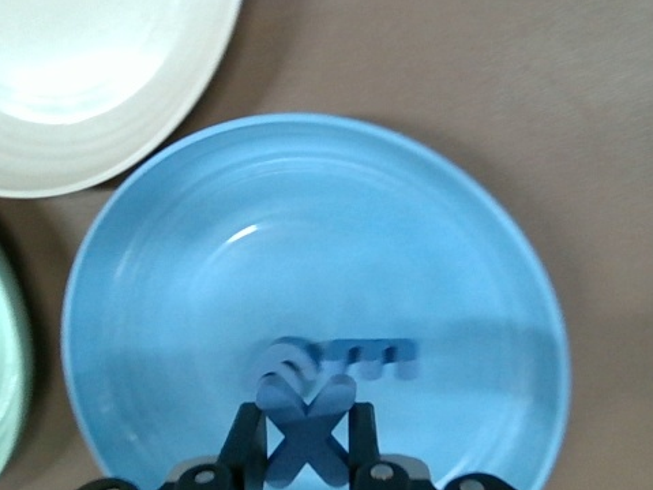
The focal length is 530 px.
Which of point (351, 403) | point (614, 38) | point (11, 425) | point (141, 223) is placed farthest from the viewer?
point (11, 425)

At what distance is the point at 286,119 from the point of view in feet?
0.611

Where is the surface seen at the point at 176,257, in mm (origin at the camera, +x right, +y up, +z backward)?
(-63, -5, -225)

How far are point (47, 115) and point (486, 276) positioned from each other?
0.646 feet

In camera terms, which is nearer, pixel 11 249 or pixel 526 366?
pixel 526 366

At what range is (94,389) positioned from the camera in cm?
23.1

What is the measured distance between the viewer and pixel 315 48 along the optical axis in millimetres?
206

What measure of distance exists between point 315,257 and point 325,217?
17mm

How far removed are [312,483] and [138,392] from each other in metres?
0.088

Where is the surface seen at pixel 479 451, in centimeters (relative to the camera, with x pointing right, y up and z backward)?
(6.1, -8.3, -21.0)

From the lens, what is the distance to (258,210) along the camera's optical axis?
0.215 meters

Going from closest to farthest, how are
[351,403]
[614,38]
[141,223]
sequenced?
[351,403] → [614,38] → [141,223]

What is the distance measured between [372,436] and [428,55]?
5.45 inches

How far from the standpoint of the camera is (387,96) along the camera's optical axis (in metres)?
0.204

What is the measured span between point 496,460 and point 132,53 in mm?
220

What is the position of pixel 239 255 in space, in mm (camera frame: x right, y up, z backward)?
(-36, -5, -223)

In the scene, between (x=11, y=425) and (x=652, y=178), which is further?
(x=11, y=425)

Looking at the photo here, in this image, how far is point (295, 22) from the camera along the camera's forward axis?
206 millimetres

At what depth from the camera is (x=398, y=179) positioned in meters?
0.192

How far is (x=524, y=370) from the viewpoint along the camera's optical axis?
0.647 ft

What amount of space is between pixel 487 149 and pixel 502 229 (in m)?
0.036

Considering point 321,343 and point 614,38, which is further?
point 321,343

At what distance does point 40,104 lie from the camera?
23.1 cm
